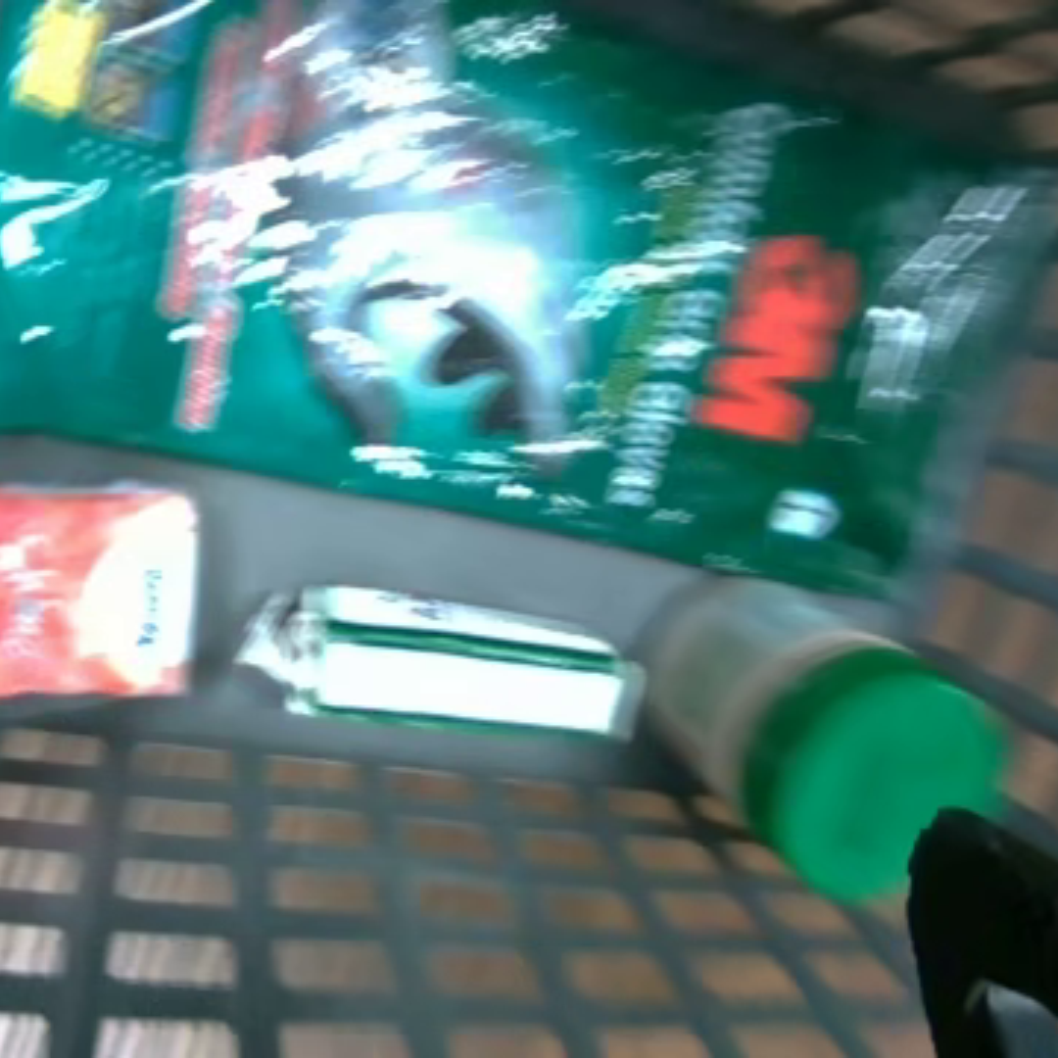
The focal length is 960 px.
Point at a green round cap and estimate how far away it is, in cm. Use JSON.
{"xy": [874, 750], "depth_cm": 24.4}
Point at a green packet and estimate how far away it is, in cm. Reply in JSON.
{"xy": [424, 251], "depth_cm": 24.5}
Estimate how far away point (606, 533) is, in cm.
28.4
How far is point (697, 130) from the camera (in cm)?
25.1
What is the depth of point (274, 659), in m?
0.256
